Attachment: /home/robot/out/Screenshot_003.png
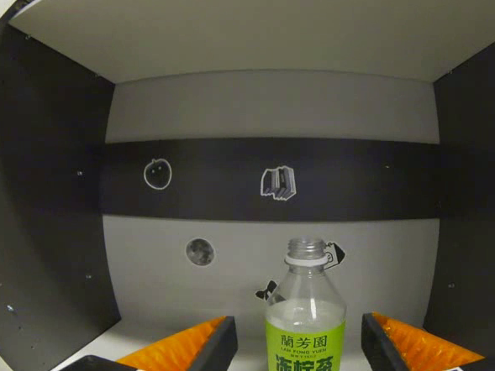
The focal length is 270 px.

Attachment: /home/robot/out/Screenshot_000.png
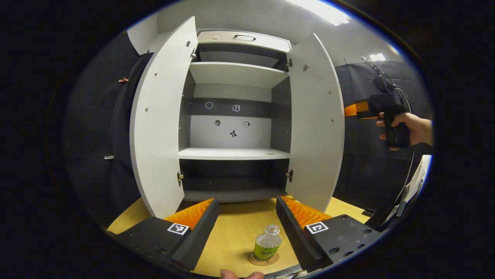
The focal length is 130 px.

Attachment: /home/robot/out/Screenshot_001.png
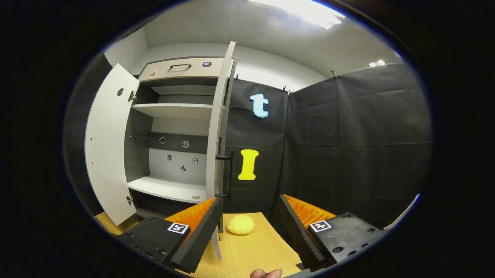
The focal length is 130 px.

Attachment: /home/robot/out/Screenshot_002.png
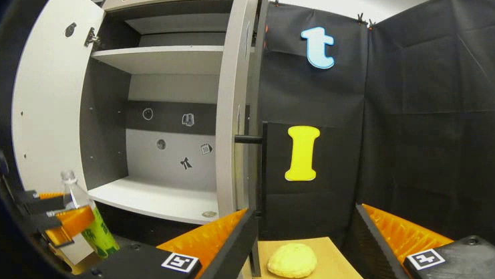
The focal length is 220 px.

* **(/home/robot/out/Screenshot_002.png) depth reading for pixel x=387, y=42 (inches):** 34.4
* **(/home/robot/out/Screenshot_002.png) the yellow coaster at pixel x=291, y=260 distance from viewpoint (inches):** 23.7
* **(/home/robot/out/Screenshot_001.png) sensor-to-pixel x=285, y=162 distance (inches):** 44.9
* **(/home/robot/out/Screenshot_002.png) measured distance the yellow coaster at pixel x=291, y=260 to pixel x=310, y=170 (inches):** 22.7
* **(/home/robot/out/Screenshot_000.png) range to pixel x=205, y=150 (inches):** 22.8
